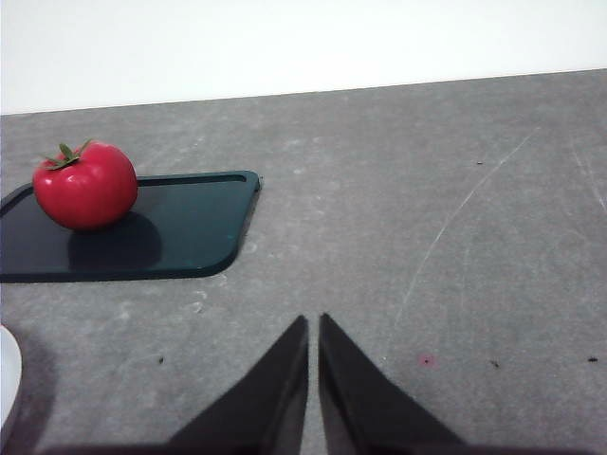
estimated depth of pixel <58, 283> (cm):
33.7
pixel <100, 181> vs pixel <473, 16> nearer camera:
pixel <100, 181>
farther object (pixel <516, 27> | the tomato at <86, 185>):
pixel <516, 27>
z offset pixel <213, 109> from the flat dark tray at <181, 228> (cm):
28.1
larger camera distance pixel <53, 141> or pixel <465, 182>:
pixel <53, 141>
